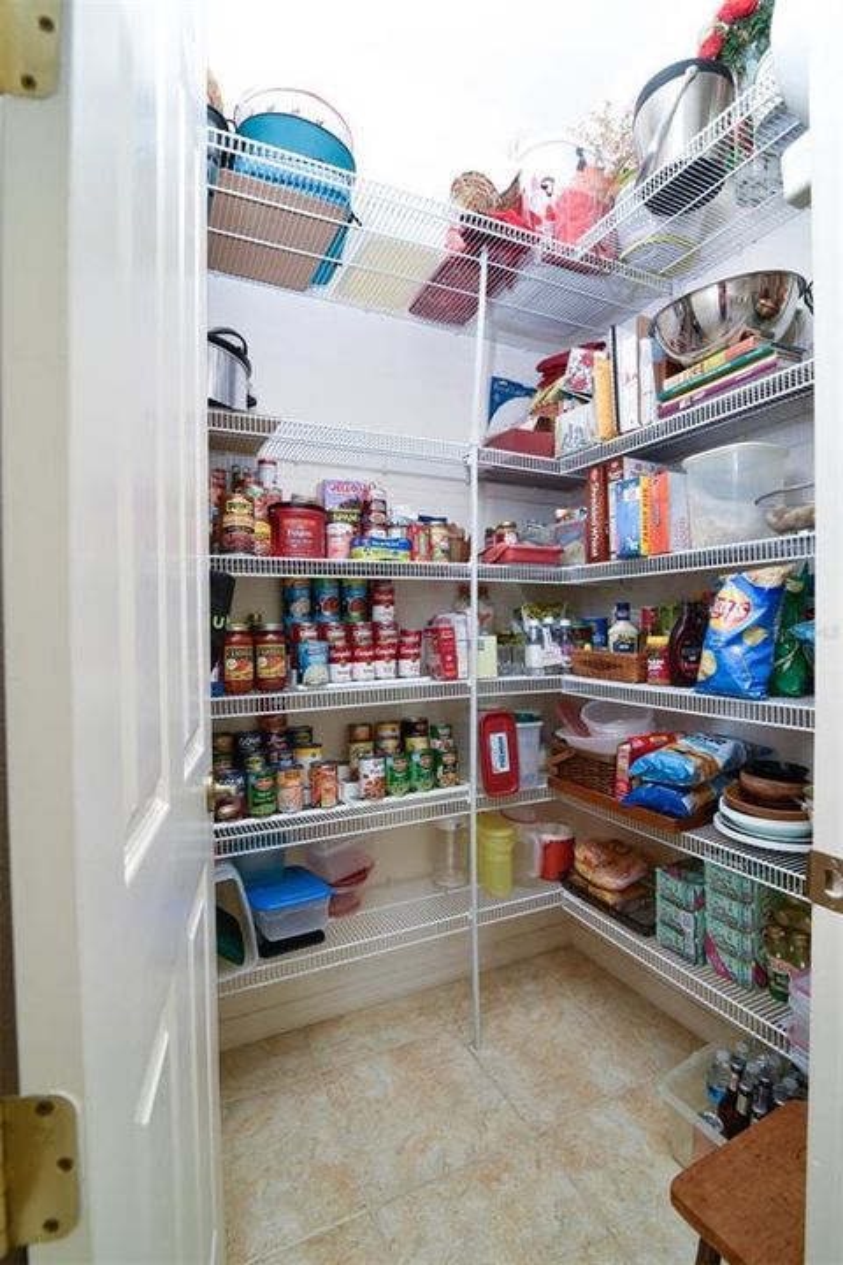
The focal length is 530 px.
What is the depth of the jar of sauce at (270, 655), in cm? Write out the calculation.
Edge pixels: (270, 625), (271, 692)
Physical size: about 18.5 cm
Apparent size = sqrt((271 - 270)^2 + (692 - 625)^2) = 67 px
Distance from the camera = focal length * physical size / apparent size = 530 * 18.5 / 67 = 146.3 cm
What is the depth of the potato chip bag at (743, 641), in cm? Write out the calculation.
Edge pixels: (755, 569), (732, 698)
Physical size: about 29.1 cm
Apparent size = sqrt((755 - 732)^2 + (698 - 569)^2) = 131 px
Distance from the camera = focal length * physical size / apparent size = 530 * 29.1 / 131 = 117.7 cm
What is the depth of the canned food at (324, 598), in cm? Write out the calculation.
Edge pixels: (325, 578), (327, 624)
Physical size: about 14.0 cm
Apparent size = sqrt((327 - 325)^2 + (624 - 578)^2) = 46 px
Distance from the camera = focal length * physical size / apparent size = 530 * 14.0 / 46 = 161.3 cm
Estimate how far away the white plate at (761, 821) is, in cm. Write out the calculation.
Edge pixels: (718, 811), (811, 830)
Physical size: about 20.6 cm
Apparent size = sqrt((811 - 718)^2 + (830 - 811)^2) = 95 px
Distance from the camera = focal length * physical size / apparent size = 530 * 20.6 / 95 = 114.9 cm
